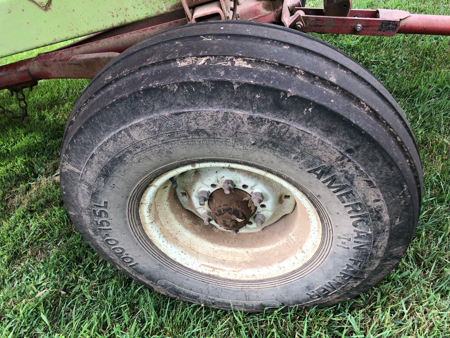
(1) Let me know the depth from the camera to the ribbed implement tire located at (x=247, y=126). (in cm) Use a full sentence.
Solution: The range from the camera to the ribbed implement tire located at (x=247, y=126) is 102.6 centimeters.
